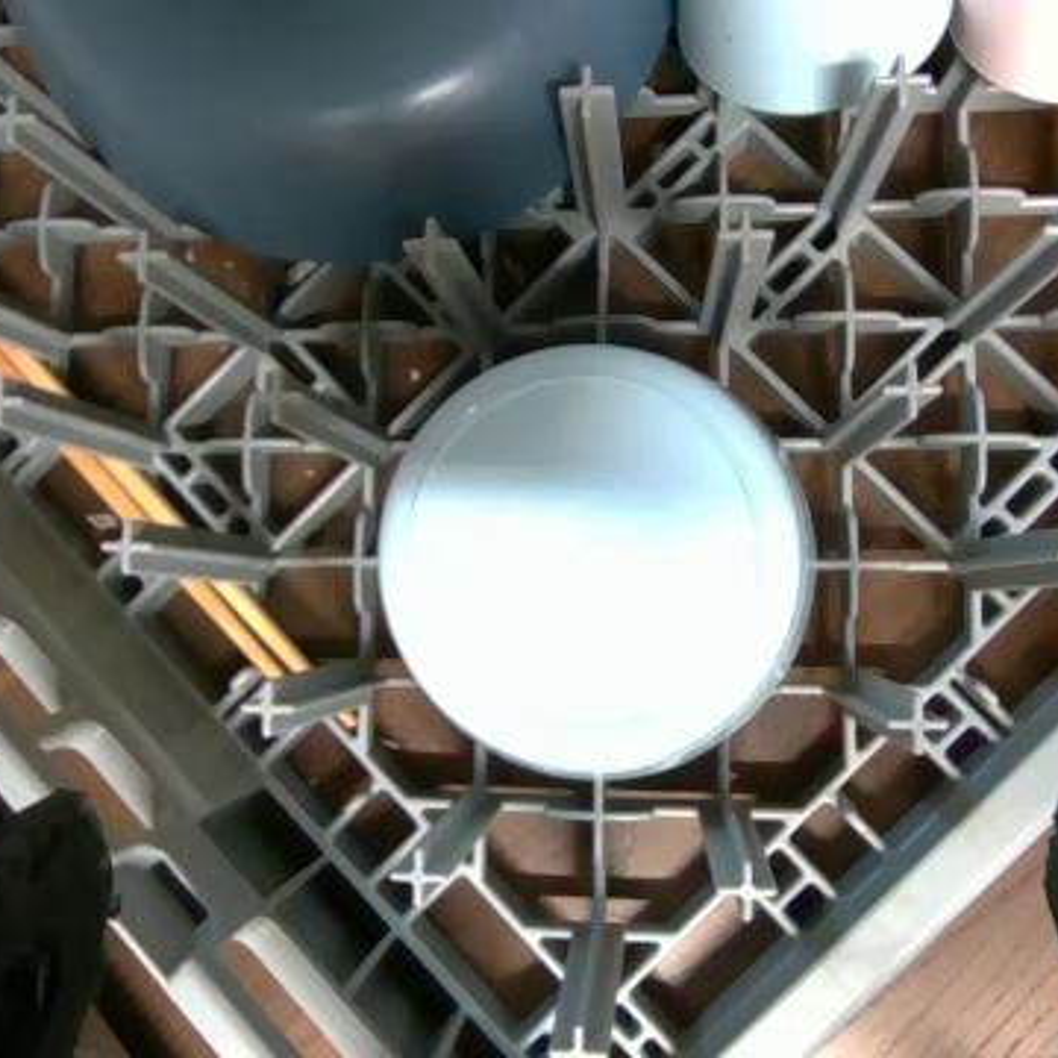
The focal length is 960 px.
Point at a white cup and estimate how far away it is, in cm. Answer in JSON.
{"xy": [792, 57], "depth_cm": 24.8}
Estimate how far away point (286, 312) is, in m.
0.31
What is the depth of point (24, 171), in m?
0.34
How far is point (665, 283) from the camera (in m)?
0.30
